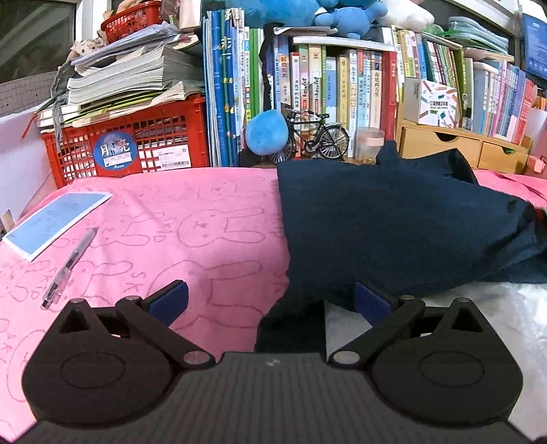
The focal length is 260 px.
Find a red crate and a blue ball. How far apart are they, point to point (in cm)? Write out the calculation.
Red crate: at (173, 124), depth ≈ 38.2 cm
Blue ball: at (266, 134), depth ≈ 38.9 cm
Difference in the image plane ≈ 15.7 cm
Depth difference = 38.9 - 38.2 = 0.7 cm
Total distance = sqrt(difference in the image plane^2 + depth difference^2) = sqrt(15.7^2 + 0.7^2) = 15.7 cm
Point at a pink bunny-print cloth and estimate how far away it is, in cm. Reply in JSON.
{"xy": [208, 229], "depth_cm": 27.1}
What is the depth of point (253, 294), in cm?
19.2
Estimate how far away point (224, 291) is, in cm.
19.5
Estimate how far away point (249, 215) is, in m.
0.294
